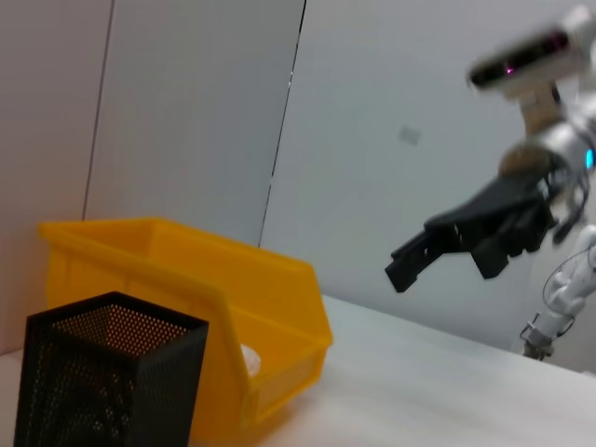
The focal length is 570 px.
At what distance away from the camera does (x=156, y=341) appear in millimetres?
352

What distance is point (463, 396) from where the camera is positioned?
0.58 metres

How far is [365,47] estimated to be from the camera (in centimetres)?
82.8

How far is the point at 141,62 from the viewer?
55.1cm

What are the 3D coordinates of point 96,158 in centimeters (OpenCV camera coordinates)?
(-18.0, -6.2, 52.6)

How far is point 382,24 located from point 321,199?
0.27 metres

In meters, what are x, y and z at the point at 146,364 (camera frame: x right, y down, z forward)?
(-0.072, 0.069, 0.283)

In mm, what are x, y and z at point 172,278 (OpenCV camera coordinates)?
(-83, 37, 399)

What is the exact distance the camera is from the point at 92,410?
0.29m

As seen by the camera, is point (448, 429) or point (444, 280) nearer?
point (448, 429)

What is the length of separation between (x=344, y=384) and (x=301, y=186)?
1.276 ft

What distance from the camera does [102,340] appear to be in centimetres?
36.0

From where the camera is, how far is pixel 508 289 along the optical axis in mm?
799

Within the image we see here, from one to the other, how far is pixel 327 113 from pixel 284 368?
516mm

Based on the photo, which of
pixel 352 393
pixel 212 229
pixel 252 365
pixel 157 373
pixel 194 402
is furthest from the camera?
pixel 212 229

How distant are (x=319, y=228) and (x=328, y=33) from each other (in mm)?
291

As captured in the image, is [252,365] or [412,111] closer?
[252,365]

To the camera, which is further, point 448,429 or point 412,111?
point 412,111

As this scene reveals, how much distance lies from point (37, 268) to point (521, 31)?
667 millimetres

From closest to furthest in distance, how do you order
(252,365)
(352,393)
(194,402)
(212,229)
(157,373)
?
(157,373)
(194,402)
(252,365)
(352,393)
(212,229)

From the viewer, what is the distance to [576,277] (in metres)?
1.77

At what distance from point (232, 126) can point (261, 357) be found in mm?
341

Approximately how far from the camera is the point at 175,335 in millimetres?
346
